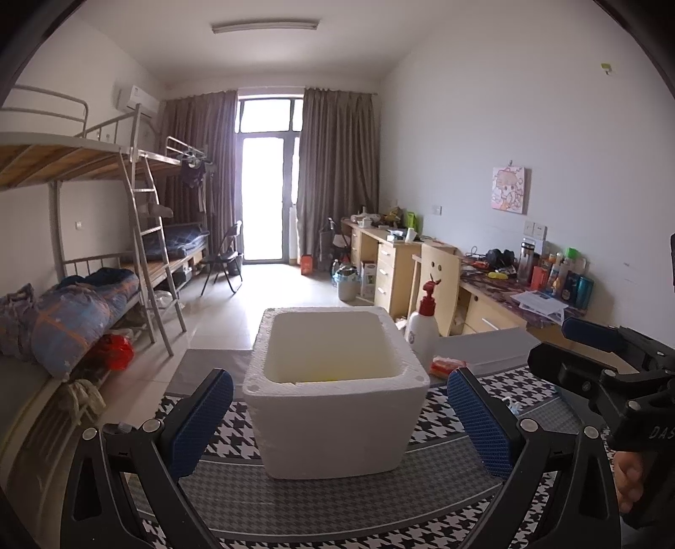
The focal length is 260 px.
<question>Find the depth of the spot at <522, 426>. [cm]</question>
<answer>Approx. 6.1 cm</answer>
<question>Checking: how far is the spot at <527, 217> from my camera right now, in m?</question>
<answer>Approx. 1.218 m</answer>
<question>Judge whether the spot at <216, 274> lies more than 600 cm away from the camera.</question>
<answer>No</answer>
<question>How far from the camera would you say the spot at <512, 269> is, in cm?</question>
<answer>Approx. 121.8 cm</answer>
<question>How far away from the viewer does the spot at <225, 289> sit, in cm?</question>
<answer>Approx. 286.8 cm</answer>
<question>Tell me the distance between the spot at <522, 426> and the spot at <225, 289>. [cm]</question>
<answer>Approx. 314.0 cm</answer>
